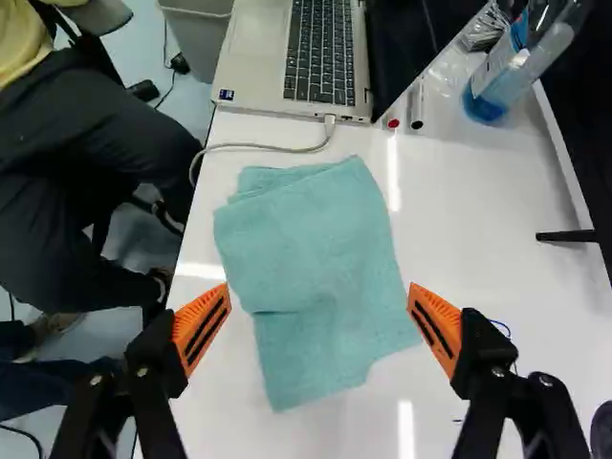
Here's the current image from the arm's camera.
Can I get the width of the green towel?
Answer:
about 17 centimeters
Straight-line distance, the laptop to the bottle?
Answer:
about 28 centimeters
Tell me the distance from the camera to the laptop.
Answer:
about 35 centimeters
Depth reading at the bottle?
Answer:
about 29 centimeters
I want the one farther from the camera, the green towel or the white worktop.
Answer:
the white worktop
